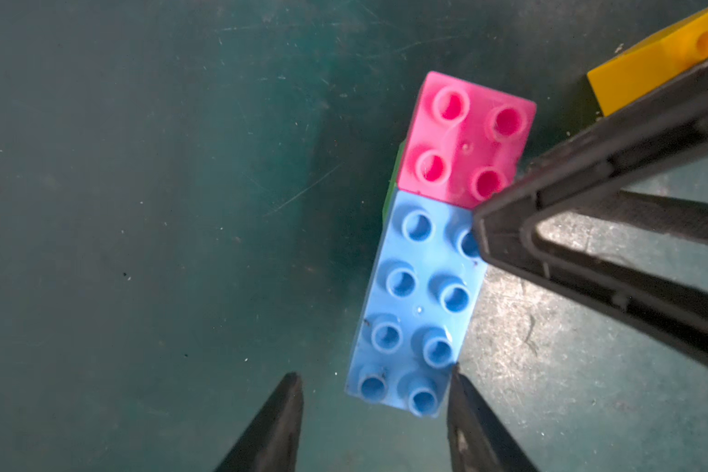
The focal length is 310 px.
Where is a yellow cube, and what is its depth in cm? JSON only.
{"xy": [698, 36], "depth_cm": 9.7}
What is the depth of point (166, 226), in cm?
14.8
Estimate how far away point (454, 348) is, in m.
0.097
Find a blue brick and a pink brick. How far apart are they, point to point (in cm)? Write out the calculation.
Blue brick: pixel (429, 268), depth: about 9.6 cm
Pink brick: pixel (472, 122), depth: about 9.2 cm
Difference in the image plane: about 4.3 cm
Depth difference = 9.6 - 9.2 = 0.4 cm
Distance = sqrt(difference in the image plane^2 + depth difference^2) = sqrt(4.3^2 + 0.4^2) = 4.3 cm
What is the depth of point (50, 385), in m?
0.164
